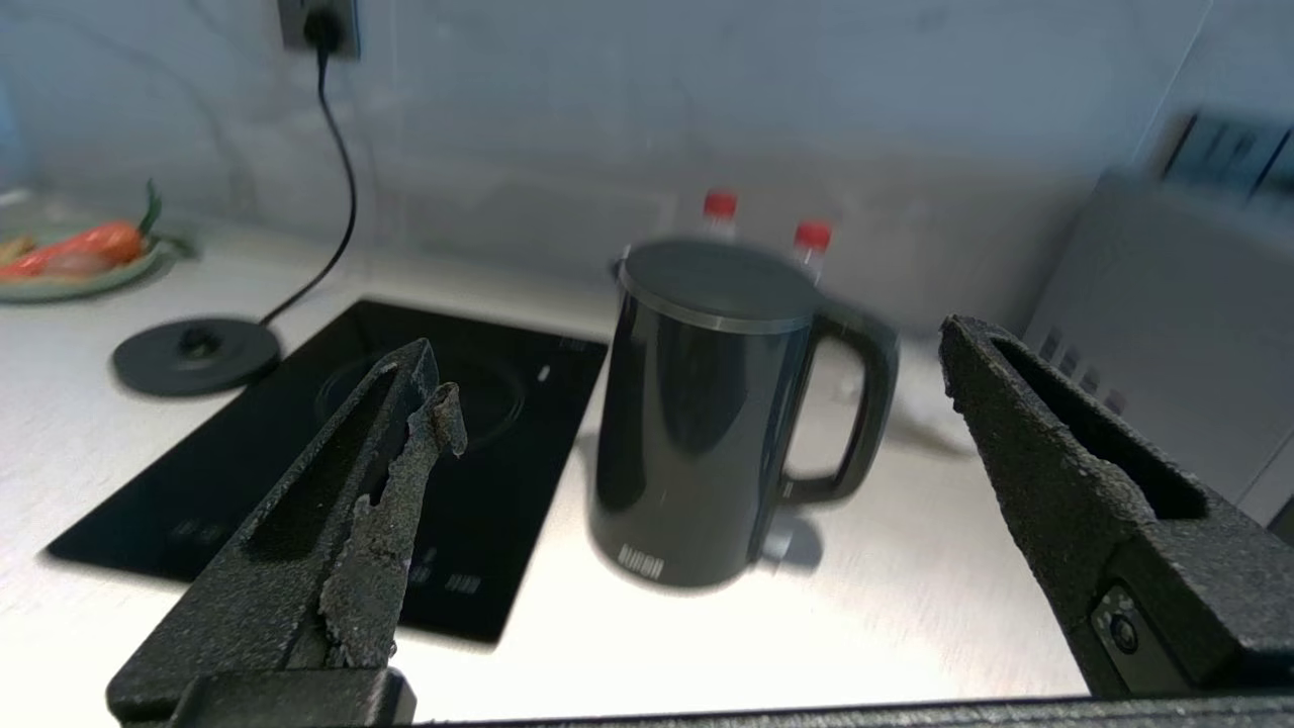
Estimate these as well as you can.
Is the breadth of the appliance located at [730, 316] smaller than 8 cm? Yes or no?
No.
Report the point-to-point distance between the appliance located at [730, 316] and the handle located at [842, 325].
7.4 cm.
